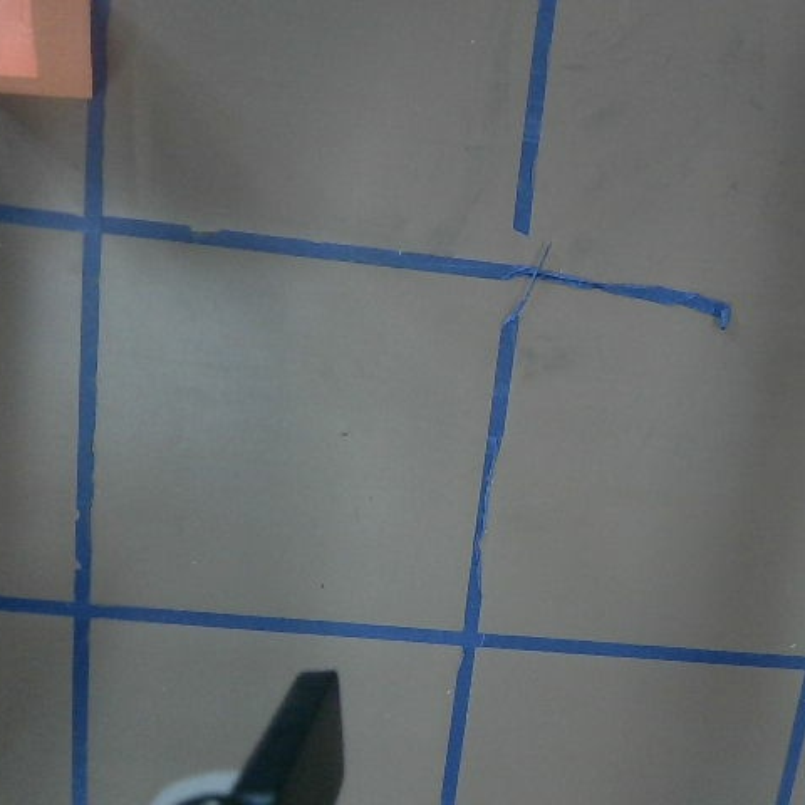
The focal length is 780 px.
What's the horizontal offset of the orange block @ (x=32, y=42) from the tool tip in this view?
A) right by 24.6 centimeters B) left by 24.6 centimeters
B) left by 24.6 centimeters
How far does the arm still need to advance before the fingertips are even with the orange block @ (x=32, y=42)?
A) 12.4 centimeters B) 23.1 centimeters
B) 23.1 centimeters
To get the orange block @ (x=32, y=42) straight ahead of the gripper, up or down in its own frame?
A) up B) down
A) up
